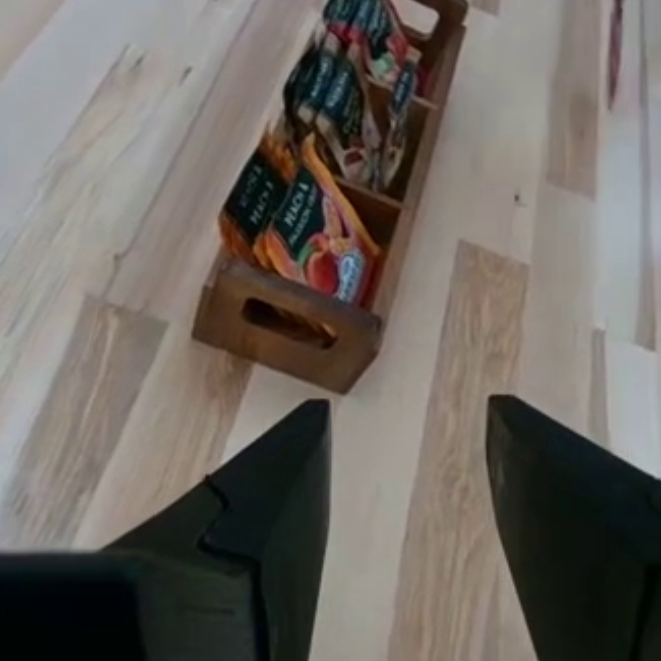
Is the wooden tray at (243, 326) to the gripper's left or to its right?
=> left
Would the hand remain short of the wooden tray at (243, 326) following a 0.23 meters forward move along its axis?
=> No
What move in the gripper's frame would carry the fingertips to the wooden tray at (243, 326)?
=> 0.059 meters to the left / 0.047 meters down / 0.171 meters forward
